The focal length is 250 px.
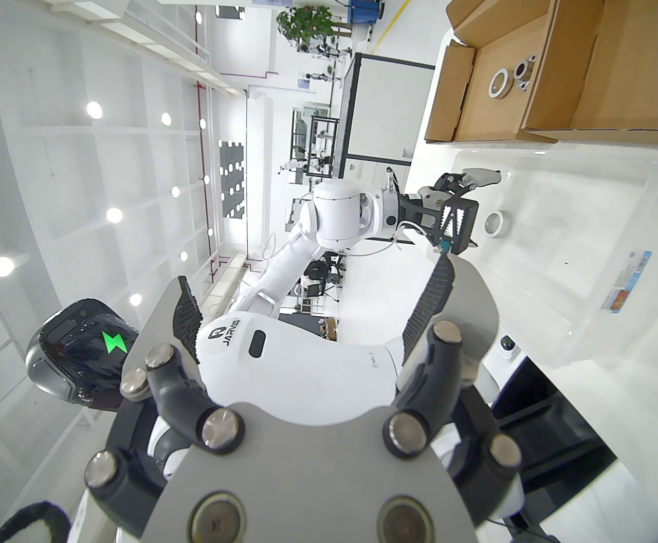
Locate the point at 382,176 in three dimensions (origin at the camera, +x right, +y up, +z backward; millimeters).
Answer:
(294, 378, -1057)

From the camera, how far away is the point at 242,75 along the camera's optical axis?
560.2cm

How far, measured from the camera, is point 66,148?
10.019 feet

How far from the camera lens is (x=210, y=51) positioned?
5429 mm

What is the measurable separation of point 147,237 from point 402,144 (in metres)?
5.068

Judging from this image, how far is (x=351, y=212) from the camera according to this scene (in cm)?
37.8

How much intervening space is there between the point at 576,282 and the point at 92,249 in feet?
15.978

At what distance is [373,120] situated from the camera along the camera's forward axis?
96.4 cm

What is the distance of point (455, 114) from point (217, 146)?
667.3 cm

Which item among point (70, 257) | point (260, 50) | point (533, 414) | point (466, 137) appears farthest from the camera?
point (260, 50)

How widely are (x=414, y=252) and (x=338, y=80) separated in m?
4.863

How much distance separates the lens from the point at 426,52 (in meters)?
2.080

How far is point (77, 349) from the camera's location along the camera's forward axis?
0.426 m

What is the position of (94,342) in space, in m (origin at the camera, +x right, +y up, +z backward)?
(-0.408, -0.147, -0.452)

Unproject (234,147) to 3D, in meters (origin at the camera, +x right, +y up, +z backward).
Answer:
(-1.993, 2.897, -6.100)

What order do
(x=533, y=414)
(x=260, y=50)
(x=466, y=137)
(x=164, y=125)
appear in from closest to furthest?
(x=533, y=414), (x=466, y=137), (x=164, y=125), (x=260, y=50)

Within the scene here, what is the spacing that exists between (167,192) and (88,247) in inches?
77.25

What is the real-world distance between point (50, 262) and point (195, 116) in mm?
4381

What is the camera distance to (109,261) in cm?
386.6

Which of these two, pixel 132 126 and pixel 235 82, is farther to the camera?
pixel 235 82

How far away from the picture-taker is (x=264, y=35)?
5.183 m

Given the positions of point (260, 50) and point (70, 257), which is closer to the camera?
point (70, 257)

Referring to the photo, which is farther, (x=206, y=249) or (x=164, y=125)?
(x=206, y=249)
